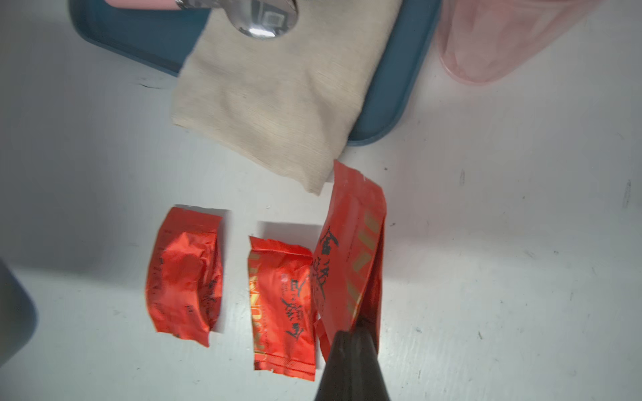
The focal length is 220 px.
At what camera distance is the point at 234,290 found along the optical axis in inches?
7.57

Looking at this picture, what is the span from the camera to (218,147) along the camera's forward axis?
0.193m

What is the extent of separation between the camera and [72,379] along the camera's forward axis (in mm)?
229

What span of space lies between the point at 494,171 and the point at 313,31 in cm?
16.1

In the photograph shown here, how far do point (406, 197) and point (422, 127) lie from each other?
0.049 meters

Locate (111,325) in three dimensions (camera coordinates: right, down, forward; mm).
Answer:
(-215, 107, 218)

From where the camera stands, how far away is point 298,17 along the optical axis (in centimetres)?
16.6

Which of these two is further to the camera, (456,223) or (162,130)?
(162,130)

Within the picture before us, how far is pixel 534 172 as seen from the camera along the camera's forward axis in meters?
0.154

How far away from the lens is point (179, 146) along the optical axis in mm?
201

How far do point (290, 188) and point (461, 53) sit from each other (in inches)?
5.89

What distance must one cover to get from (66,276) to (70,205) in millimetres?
68

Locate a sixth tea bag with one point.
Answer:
(351, 243)

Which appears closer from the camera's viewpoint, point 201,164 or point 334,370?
point 334,370

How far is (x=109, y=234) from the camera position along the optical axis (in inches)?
8.49

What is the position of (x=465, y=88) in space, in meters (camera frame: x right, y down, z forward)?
(0.095, -0.079, 0.160)

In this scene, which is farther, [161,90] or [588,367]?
[161,90]

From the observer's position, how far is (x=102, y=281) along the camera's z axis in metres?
0.218
